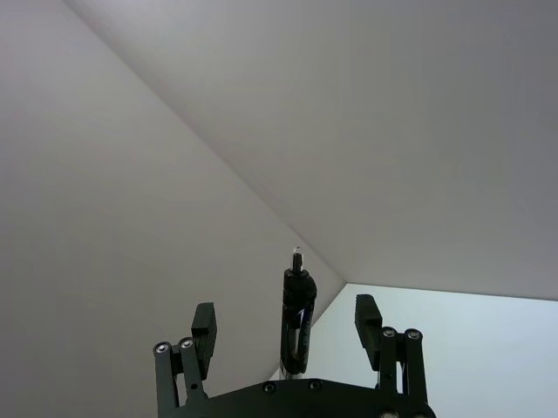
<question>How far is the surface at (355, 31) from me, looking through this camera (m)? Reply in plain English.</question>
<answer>Estimated at 0.316 metres.</answer>
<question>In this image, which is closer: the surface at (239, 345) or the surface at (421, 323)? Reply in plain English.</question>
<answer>That would be the surface at (421, 323).</answer>
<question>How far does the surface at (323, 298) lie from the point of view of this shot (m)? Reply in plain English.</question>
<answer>Depth: 0.854 metres.</answer>
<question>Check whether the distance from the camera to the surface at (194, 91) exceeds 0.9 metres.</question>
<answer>No</answer>
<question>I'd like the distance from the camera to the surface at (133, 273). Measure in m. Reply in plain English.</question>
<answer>Estimated at 0.703 metres.</answer>
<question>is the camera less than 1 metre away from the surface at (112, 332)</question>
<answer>Yes</answer>
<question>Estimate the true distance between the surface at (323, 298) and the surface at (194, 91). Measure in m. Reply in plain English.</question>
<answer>I get 0.561 metres.</answer>
